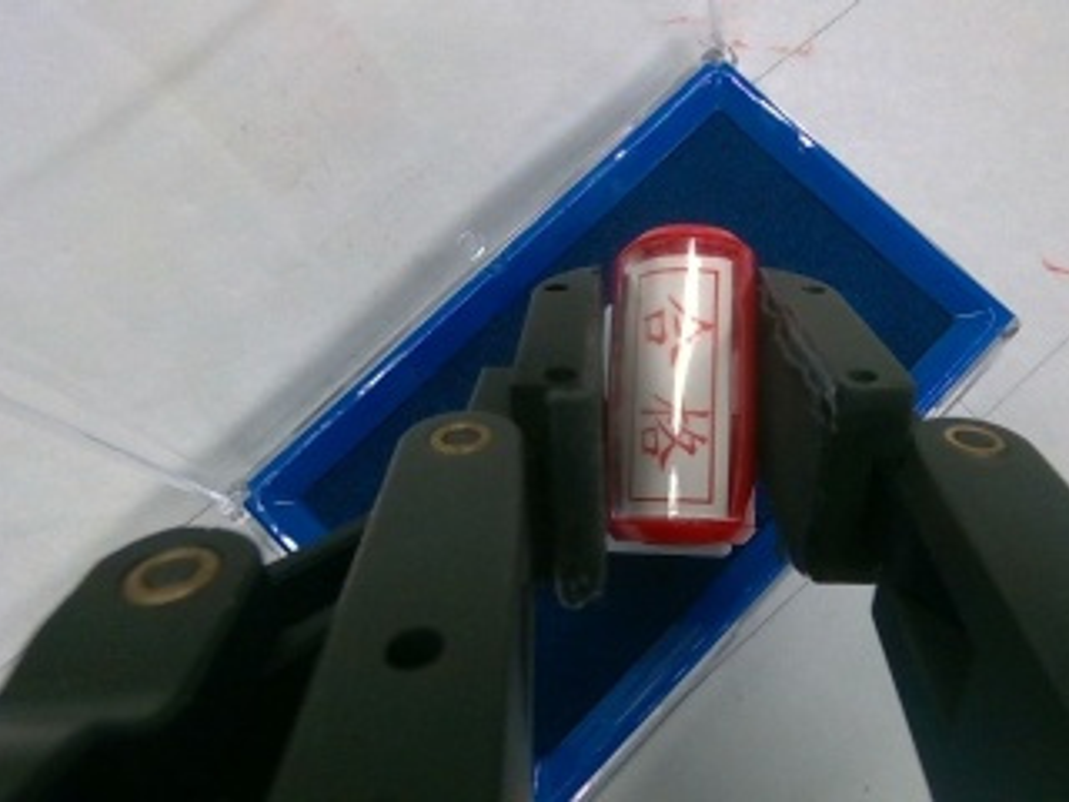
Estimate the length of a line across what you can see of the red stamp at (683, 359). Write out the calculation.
Actual span: about 4.7 cm
Edges: (683, 225), (683, 543)
Span in pixels = 543 - 225 = 318 px
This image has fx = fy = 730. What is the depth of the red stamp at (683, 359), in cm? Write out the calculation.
Depth = focal length * actual span / span in pixels = 730 * 4.7 / 318 = 10.8 cm
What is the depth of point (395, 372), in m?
0.140
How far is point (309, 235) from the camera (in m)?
0.163
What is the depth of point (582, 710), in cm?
13.2
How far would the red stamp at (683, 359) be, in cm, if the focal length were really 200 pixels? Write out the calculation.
Depth = focal length * actual span / span in pixels = 200 * 4.7 / 318 = 3.0 cm
